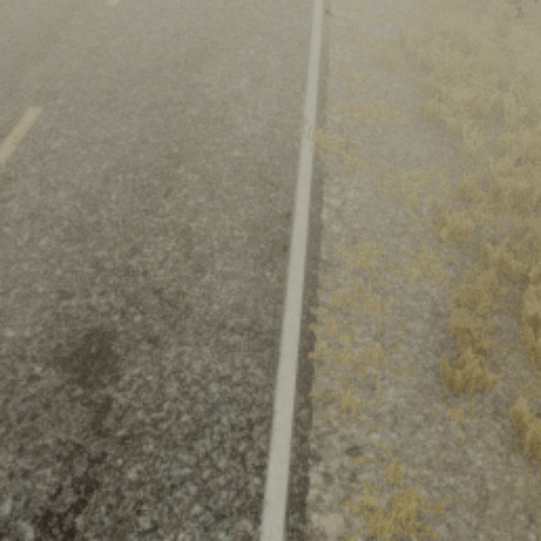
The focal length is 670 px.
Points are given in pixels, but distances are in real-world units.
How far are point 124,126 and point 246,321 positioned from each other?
373 cm

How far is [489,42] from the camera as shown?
11.2 metres

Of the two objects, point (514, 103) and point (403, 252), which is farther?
point (514, 103)

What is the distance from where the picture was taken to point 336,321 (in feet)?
24.0

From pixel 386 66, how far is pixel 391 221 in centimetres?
405

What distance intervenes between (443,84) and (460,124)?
1.37 m

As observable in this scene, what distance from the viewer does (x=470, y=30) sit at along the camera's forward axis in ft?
36.9

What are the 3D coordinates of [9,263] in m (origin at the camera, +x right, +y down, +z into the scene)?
(-2.54, -0.17, 7.62)

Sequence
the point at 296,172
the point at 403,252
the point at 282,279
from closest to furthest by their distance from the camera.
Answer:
the point at 282,279 → the point at 403,252 → the point at 296,172

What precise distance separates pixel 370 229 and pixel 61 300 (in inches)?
135

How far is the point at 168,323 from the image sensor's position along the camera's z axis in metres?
7.10

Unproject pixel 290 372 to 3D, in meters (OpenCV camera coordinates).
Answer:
(0.24, 0.90, 6.75)

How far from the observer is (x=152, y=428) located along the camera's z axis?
6331 millimetres

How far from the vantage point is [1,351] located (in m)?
6.87

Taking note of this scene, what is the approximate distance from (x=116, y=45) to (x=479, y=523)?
8.77 metres

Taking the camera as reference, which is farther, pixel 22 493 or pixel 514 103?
pixel 514 103

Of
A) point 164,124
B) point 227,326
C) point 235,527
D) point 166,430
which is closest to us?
point 235,527

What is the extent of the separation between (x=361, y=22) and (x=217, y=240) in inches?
274

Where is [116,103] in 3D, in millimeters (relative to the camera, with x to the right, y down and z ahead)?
(-2107, -2394, 9797)

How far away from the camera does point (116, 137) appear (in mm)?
9220

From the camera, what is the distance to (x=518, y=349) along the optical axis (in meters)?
6.98

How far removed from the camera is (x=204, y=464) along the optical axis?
6.12 m

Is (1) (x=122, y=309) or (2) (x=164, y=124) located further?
(2) (x=164, y=124)
